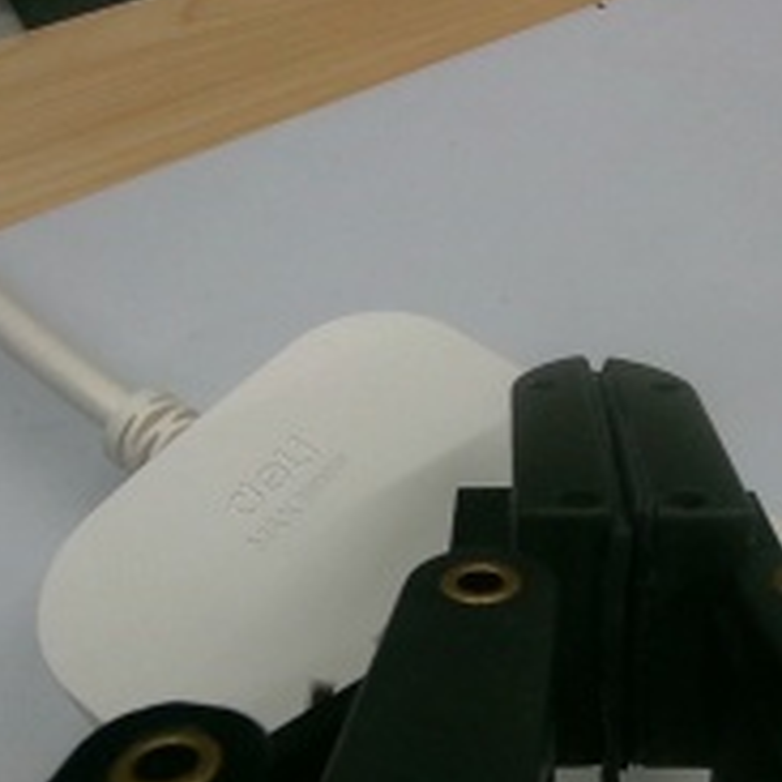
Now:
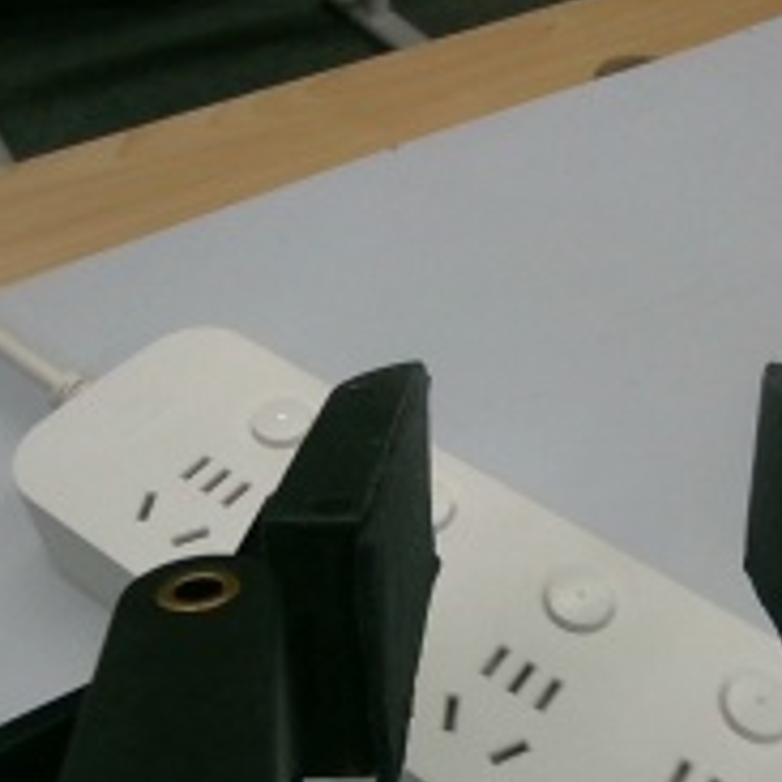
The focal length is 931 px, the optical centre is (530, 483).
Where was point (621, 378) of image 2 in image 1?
out of view
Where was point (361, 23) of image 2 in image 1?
out of view
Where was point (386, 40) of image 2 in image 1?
out of view
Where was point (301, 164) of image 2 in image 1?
[445, 31]
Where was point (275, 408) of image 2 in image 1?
hidden
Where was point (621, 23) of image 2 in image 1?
out of view
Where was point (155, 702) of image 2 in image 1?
on the gripper
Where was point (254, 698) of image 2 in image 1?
on the gripper
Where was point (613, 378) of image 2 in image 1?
out of view
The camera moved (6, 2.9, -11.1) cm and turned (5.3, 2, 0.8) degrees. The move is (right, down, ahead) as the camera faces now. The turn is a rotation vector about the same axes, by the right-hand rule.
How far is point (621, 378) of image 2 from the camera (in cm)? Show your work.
Match in image 1: out of view, so can't triangulate
Estimated depth ≈ 28.9 cm
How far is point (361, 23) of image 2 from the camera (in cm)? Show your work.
Match in image 1: out of view, so can't triangulate
Estimated depth ≈ 178.5 cm
